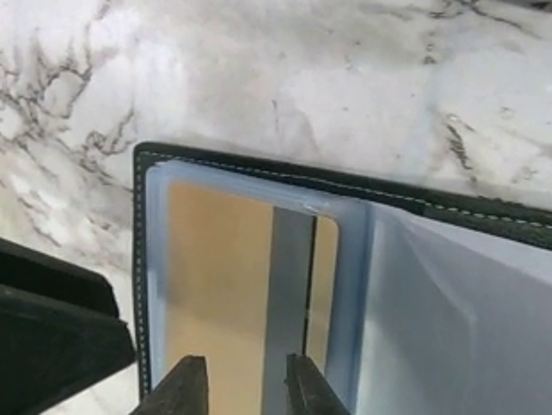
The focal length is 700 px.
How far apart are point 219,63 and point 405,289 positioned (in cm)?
8.2

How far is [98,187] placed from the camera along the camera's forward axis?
0.794ft

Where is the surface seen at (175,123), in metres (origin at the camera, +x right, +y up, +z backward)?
(-0.030, 0.025, -0.213)

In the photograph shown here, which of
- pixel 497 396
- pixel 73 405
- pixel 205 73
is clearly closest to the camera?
pixel 497 396

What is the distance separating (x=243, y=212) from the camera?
7.10 inches

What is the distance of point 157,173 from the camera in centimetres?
20.6

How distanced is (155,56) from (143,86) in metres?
0.011

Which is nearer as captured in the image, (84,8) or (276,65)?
(276,65)

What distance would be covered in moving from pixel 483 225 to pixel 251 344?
0.071 metres

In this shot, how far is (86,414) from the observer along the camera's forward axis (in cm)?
27.3

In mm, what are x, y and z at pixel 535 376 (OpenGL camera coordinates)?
(52, -34, -139)

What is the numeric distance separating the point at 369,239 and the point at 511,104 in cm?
4.4

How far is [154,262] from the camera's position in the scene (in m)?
0.208

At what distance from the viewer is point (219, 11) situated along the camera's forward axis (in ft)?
0.637

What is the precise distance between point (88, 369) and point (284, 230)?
0.198ft

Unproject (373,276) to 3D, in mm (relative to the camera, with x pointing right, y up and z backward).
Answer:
(24, -17, -170)

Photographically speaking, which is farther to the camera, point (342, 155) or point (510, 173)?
point (342, 155)

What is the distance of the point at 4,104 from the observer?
0.888 feet

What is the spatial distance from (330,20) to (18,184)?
15.7 cm

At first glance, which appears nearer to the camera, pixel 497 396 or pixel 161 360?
pixel 497 396

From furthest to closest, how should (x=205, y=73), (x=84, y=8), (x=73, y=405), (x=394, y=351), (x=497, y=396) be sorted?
1. (x=73, y=405)
2. (x=84, y=8)
3. (x=205, y=73)
4. (x=394, y=351)
5. (x=497, y=396)

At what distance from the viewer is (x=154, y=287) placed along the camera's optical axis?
211mm

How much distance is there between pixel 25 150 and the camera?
267 mm
